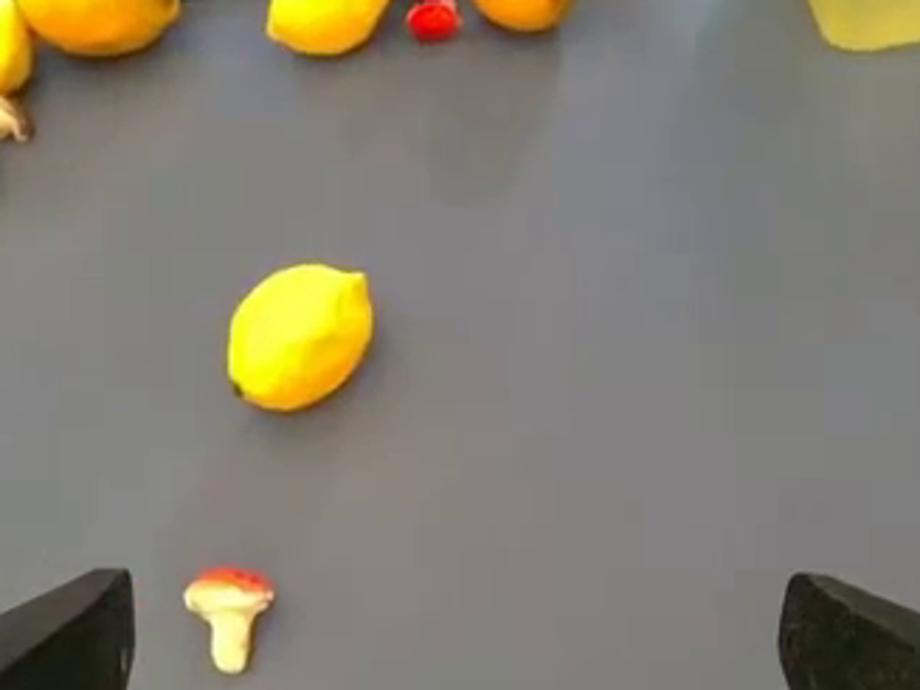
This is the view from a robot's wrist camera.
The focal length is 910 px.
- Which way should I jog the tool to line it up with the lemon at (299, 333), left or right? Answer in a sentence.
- I'm going with left.
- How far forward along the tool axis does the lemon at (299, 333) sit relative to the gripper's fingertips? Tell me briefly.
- Roughly 26.3 centimeters ahead of the tips.
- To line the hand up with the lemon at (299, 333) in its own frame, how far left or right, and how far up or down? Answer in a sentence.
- Go 4.4 centimeters left and 2.4 centimeters down.
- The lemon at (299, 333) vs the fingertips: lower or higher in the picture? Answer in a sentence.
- In the picture, the lemon at (299, 333) appears higher than the fingertips.
